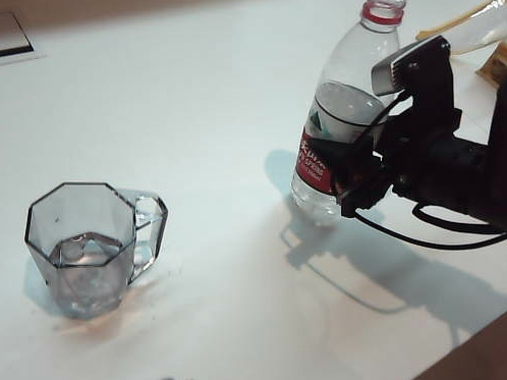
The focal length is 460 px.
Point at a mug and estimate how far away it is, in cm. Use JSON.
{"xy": [95, 234], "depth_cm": 41.9}
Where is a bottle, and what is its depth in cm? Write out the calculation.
Position in the image: (345, 106)
Edges: (315, 89), (376, 116)
Size in pixels = sqrt((376 - 315)^2 + (116 - 89)^2) = 67 px
Physical size ≈ 5.8 cm
Distance from the camera = focal length * physical size / size in pixels = 460 * 5.8 / 67 = 39.8 cm
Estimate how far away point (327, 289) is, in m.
0.466
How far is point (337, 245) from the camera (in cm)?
50.1
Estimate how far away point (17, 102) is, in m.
0.547
